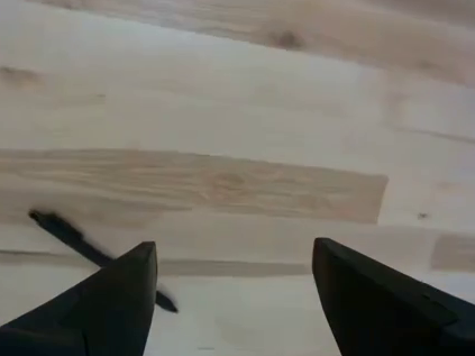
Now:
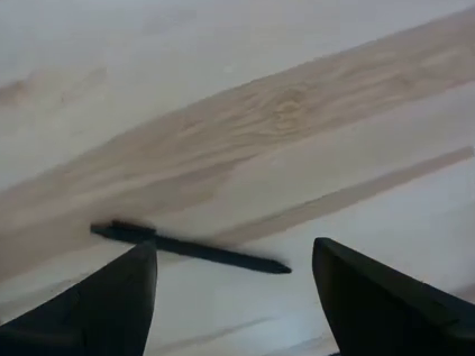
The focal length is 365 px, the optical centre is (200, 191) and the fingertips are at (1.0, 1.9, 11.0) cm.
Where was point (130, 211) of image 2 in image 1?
[68, 211]
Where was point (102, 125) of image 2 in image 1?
[82, 135]
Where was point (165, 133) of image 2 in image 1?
[128, 163]
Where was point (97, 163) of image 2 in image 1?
[61, 162]
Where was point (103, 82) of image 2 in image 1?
[100, 105]
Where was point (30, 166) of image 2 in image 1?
[3, 140]
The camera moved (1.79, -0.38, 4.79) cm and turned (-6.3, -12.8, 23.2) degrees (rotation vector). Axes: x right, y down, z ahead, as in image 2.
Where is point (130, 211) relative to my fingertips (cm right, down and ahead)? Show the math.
Same point in image 1: (68, 211)
Lens distortion: small
Without the rotation = (68, 211) rotated by (6.3, 12.8, -23.2) degrees = (163, 204)
Parallax in x = 163 - 130 = 33 px
Pixels from centre = 163 - 200 = -37 px
Depth = (focal length × move right - pixels from centre × move ahead) / parallax = (365 × 1.79 - (-37) × 4.79) / 33 = (653.35 - (-177.23)) / 33 = 830.58 / 33 = 25.2 cm
Right of the camera = (x - centre x) × depth / focal length = (130 - 200) × 25.2 / 365 = -4.8 cm
Down from the camera = (y - centre y) × depth / focal length = (211 - 191) × 25.2 / 365 = 1.4 cm
Offset = (right, down, depth) - fingertips = (-4.8, 1.4, 25.2) - (1.0, 1.9, 11.0) = (-5.8, -0.5, 14.2) cm
Between the fingers? no
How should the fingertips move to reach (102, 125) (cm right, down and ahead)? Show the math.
Same point in image 1: (82, 135)
Lens distortion: small
Without the rotation = (82, 135) rotated by (6.3, 12.8, -23.2) degrees = (144, 132)
Parallax in x = 144 - 102 = 42 px
Pixels from centre = 144 - 200 = -56 px
Depth = (focal length × move right - pixels from centre × move ahead) / parallax = (365 × 1.79 - (-56) × 4.79) / 42 = (653.35 - (-268.24)) / 42 = 921.59 / 42 = 21.9 cm
Right of the camera = (x - centre x) × depth / focal length = (102 - 200) × 21.9 / 365 = -5.9 cm
Down from the camera = (y - centre y) × depth / focal length = (125 - 191) × 21.9 / 365 = -4.0 cm
Offset = (right, down, depth) - fingertips = (-5.9, -4.0, 21.9) - (1.0, 1.9, 11.0) = (-6.9, -5.9, 10.9) cm
Between the fingers? no
